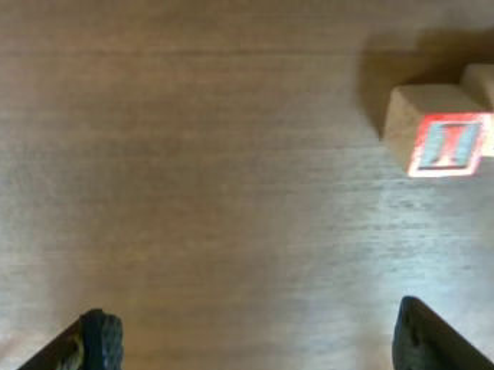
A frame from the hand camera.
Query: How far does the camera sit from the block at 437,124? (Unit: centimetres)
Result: About 18.2 centimetres from the camera.
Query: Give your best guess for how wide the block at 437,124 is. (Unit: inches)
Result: I'd say 1.6 inches.
